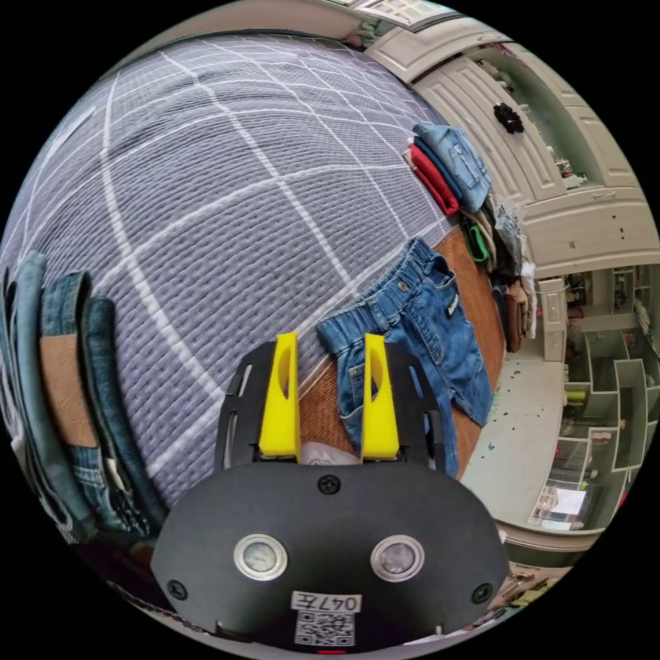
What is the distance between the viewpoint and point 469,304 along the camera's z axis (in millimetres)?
500

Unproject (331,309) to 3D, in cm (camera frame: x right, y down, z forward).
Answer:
(0.0, -3.2, 23.9)

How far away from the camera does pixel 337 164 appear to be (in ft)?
0.855

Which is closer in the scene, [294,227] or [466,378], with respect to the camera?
[294,227]

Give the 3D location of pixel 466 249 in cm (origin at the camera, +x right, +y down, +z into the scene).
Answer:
(44.7, -28.4, 50.8)

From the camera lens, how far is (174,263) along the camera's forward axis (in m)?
0.149

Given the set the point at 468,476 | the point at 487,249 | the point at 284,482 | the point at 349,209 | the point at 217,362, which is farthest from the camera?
the point at 468,476

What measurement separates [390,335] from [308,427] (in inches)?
6.52

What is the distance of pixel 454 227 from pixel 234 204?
60.9 centimetres

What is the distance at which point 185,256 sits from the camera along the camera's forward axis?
155 millimetres

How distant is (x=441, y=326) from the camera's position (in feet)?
1.158

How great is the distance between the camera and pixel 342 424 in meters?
0.237

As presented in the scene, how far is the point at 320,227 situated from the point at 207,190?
0.503ft

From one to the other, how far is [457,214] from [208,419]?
2.681 feet

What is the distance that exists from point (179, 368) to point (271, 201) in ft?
0.710

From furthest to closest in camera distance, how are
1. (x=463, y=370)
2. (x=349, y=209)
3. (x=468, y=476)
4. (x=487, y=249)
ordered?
(x=468, y=476), (x=487, y=249), (x=463, y=370), (x=349, y=209)

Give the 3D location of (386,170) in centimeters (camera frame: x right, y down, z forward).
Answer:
(13.0, -38.5, 34.2)

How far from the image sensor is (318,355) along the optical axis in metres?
0.226

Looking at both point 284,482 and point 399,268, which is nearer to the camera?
point 284,482

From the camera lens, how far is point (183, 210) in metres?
0.149

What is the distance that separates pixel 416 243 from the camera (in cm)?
30.5

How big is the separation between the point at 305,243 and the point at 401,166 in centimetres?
42.0

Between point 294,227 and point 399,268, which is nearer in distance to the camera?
point 294,227
